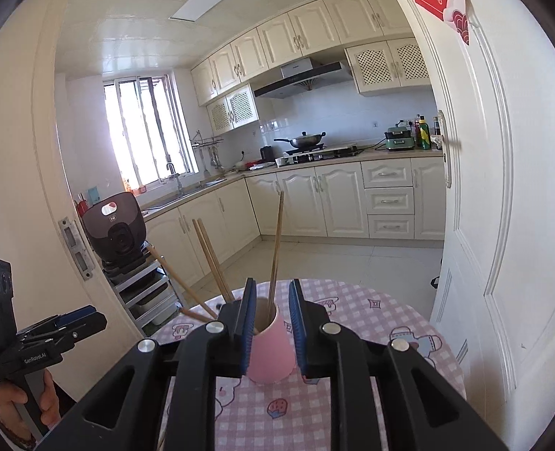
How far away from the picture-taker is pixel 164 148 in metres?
2.181

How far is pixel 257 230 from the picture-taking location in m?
2.494

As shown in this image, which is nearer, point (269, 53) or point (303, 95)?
point (269, 53)

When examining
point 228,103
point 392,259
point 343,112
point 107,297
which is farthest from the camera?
point 228,103

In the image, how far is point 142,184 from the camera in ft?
6.533

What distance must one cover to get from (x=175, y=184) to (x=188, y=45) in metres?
1.557

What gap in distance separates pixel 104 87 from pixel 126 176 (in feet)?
3.514

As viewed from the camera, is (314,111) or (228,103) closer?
(314,111)

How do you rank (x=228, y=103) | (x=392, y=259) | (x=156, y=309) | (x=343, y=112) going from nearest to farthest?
(x=156, y=309)
(x=392, y=259)
(x=343, y=112)
(x=228, y=103)

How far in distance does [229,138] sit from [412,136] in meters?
2.242

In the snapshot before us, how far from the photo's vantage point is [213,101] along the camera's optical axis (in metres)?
2.400

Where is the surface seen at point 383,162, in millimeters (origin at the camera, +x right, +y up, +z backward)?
(801, 476, -1528)

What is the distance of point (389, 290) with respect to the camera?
1.297 metres

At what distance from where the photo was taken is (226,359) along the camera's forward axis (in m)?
0.060

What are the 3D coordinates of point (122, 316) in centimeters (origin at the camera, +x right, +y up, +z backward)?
(-37.4, -22.1, -41.9)

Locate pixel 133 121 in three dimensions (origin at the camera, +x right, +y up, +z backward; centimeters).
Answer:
(-151.5, 111.8, -184.9)

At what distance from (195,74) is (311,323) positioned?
309.2 cm

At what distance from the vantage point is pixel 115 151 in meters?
1.713

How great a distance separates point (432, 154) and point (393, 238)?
77.4 centimetres

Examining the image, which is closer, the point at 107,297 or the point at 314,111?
the point at 107,297

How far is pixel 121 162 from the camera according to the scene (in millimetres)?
1783

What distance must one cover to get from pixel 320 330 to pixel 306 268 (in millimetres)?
1800

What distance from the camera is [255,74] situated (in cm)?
187.8
